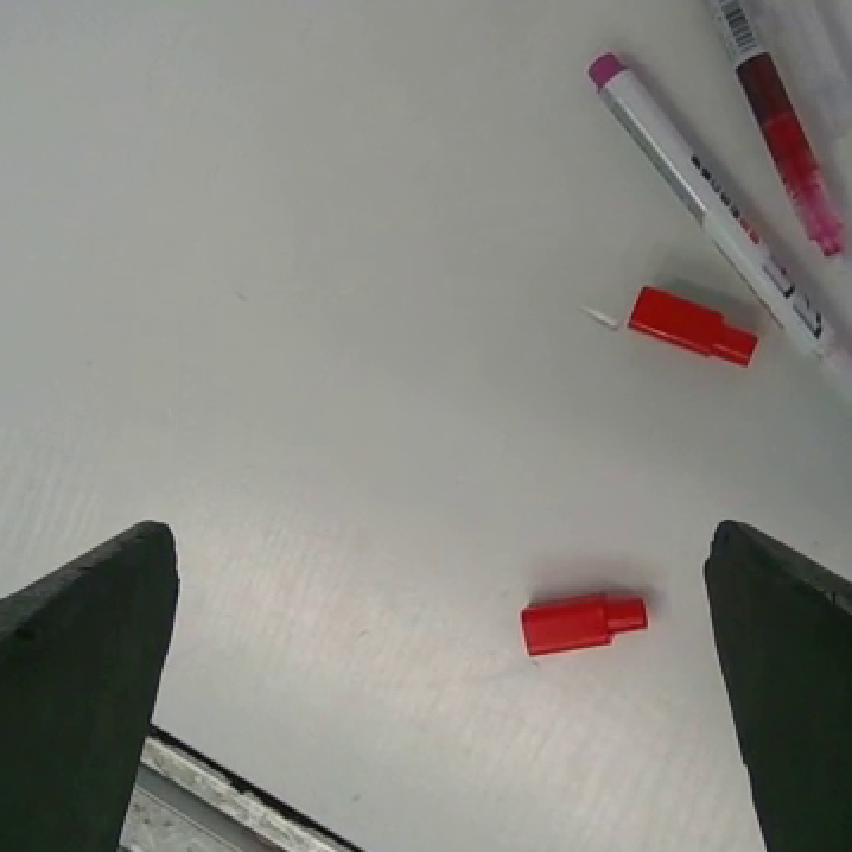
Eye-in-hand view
Query: Suppose a robot drags the magenta cap located at 611,65 a little to the right. Relative to the image, is that toward the centre or away from the centre?
Result: away from the centre
Query: Would it be wrong to say the gripper is to the left of the magenta cap located at 611,65 in the wrist camera image?
Result: no
Query: If one sentence says the red pen cap located at 663,314 is not left of centre and another says the red pen cap located at 663,314 is not right of centre, which sentence is wrong, the second or the first?
Result: the second
